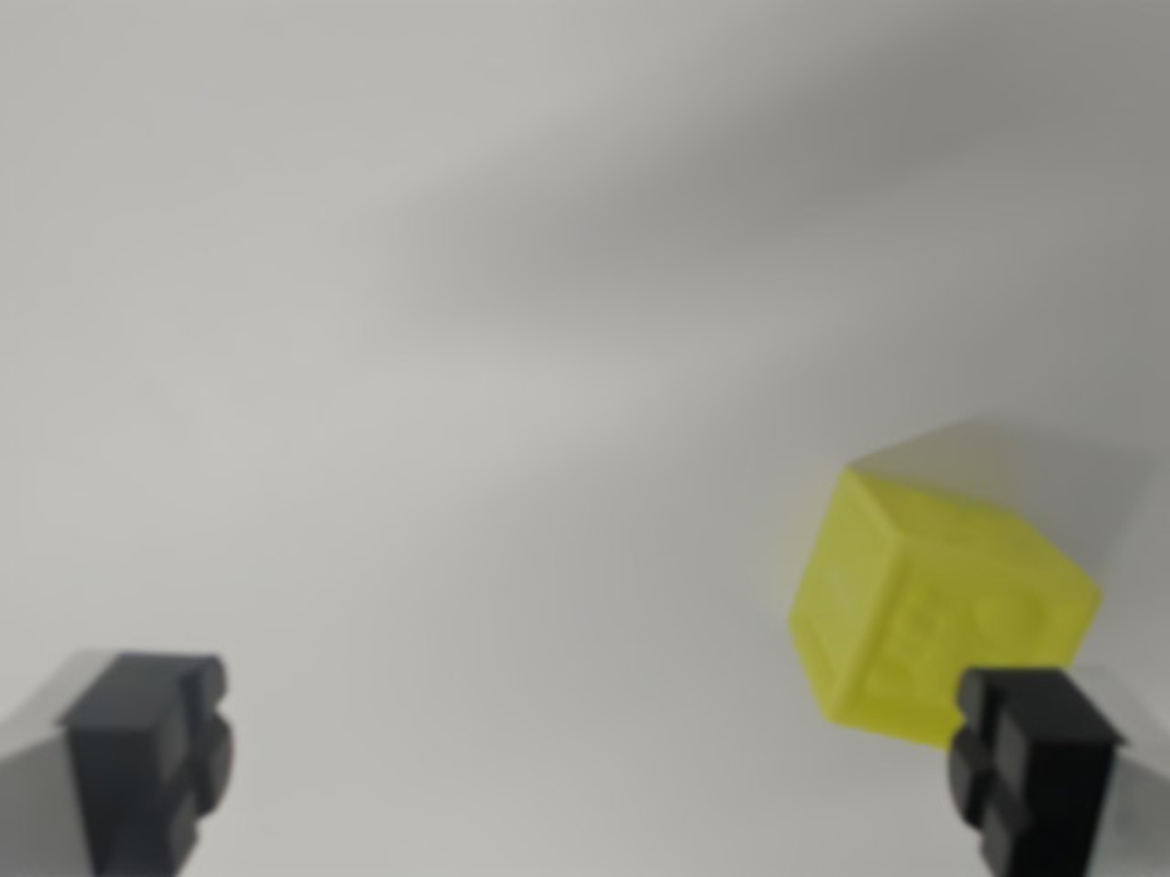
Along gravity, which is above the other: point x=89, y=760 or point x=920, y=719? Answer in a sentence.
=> It's point x=89, y=760.
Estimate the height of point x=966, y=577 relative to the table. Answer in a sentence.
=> It's 0.049 meters up.
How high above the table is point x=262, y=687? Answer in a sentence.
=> It's 0.000 meters up.
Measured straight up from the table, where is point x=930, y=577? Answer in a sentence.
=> Its height is 0.050 meters.
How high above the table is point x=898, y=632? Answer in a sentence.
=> It's 0.050 meters up.
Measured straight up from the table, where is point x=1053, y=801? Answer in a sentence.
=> Its height is 0.181 meters.
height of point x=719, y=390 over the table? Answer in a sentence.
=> Its height is 0.000 meters.
